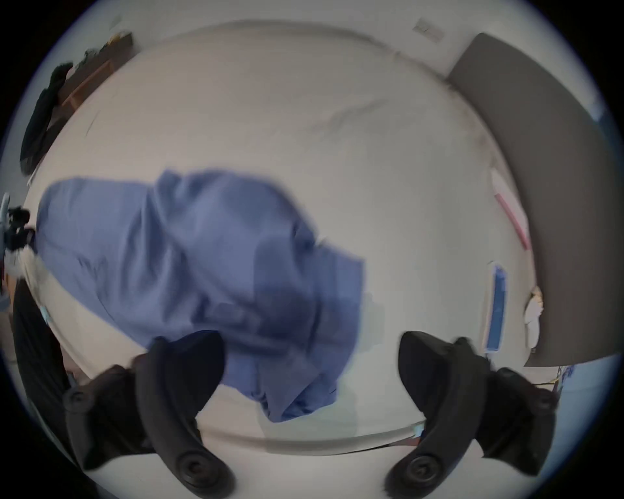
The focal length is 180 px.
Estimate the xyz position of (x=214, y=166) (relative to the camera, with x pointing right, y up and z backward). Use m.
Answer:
(-0.100, 0.085, -0.159)

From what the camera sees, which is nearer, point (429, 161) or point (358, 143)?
point (358, 143)

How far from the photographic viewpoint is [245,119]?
0.180 m

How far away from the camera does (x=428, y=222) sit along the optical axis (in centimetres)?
19.8

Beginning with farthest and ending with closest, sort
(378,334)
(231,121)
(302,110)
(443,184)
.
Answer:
(443,184)
(302,110)
(231,121)
(378,334)

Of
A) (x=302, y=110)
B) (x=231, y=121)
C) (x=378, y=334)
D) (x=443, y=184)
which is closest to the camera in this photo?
(x=378, y=334)

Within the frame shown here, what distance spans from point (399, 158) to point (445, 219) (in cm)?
10.3

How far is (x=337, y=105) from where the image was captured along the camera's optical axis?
215 millimetres

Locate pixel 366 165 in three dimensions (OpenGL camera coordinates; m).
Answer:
(0.063, 0.099, -0.196)

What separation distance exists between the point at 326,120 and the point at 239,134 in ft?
0.363

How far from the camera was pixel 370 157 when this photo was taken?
0.657 feet

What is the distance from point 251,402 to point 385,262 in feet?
0.608

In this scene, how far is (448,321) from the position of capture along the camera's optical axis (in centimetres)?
17.4

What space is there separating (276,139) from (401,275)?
198mm

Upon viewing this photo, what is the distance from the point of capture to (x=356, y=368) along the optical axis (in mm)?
144

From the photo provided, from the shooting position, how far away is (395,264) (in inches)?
6.91

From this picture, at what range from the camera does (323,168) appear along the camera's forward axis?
0.182 meters

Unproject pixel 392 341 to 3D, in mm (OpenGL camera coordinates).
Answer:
(80, -90, -157)

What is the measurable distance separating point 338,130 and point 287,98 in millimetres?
91

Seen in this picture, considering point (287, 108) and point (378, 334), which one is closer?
point (378, 334)

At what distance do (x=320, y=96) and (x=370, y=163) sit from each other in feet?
0.458

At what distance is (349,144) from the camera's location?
19.9 centimetres

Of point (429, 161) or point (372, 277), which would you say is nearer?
point (372, 277)
